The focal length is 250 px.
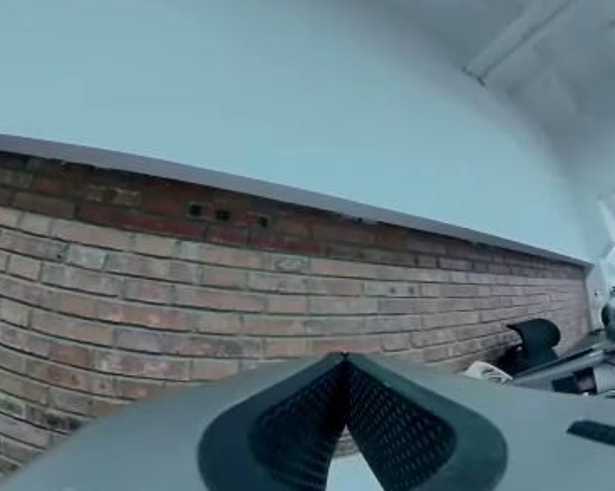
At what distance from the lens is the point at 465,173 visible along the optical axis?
1028mm

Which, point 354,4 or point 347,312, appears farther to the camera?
point 354,4

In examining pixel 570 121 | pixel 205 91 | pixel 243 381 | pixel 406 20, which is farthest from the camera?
pixel 570 121

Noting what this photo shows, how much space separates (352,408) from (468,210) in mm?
1118

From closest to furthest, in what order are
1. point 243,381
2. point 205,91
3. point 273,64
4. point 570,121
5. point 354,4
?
point 243,381
point 205,91
point 273,64
point 354,4
point 570,121

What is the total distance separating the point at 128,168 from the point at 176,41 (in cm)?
48.0

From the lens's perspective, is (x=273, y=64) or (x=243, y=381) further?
(x=273, y=64)

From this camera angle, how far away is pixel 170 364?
59.5 centimetres

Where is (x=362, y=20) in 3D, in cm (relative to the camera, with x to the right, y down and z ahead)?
(27.1, -131.1, 112.8)

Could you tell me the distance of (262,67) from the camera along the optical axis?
0.772 metres

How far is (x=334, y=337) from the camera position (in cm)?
75.5

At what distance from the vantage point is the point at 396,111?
0.965 m

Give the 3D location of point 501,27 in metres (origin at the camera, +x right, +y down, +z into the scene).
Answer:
(1.543, -1.829, 1.264)

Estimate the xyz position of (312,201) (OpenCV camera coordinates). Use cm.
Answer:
(1.4, -13.3, 76.4)

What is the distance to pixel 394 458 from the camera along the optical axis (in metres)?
0.071

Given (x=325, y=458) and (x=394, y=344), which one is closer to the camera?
(x=325, y=458)

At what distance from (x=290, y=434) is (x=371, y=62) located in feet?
4.475

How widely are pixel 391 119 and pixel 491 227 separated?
69.5 cm

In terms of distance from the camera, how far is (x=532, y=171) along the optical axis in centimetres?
143.8

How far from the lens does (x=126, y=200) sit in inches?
26.19

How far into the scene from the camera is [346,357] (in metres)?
0.103

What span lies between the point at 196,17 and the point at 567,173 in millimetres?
3801

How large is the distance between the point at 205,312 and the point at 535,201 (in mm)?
2008
